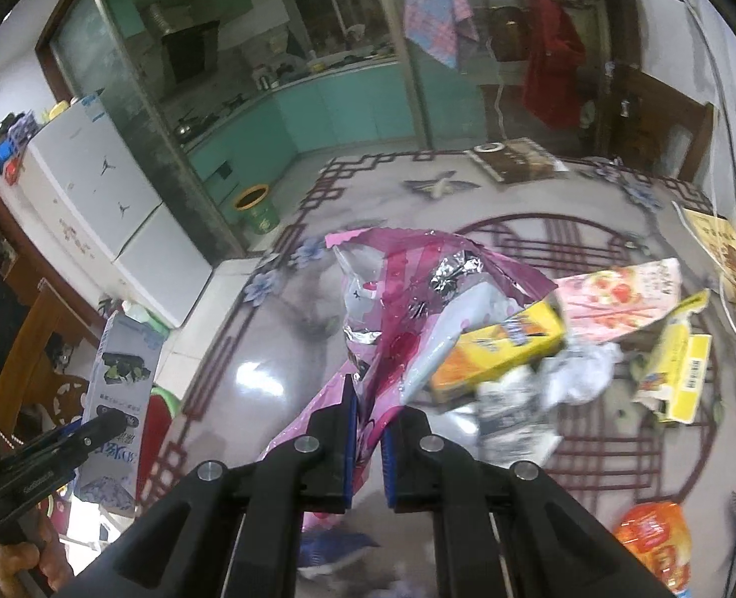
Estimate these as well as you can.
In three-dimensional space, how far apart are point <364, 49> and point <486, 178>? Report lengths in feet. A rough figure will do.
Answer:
About 8 ft, straight-line.
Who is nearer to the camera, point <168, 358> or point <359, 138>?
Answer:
Should be point <168, 358>.
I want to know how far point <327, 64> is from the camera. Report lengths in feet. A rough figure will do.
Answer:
7 ft or so.
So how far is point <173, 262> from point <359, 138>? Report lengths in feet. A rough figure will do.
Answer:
The distance is about 6 ft.
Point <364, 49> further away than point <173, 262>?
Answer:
yep
